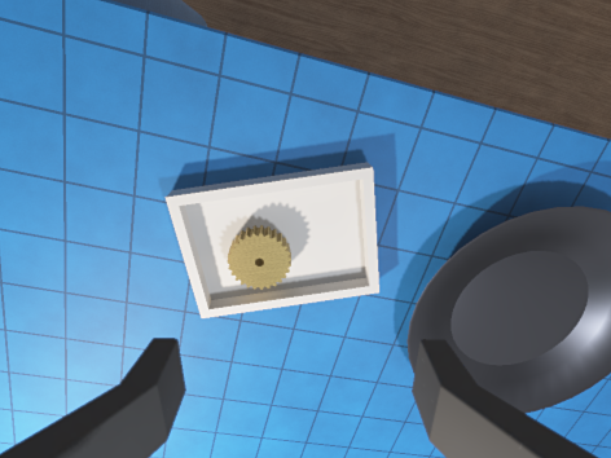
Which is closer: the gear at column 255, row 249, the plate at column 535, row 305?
the gear
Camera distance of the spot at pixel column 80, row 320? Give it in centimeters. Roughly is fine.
31cm
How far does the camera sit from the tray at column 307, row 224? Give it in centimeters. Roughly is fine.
29cm
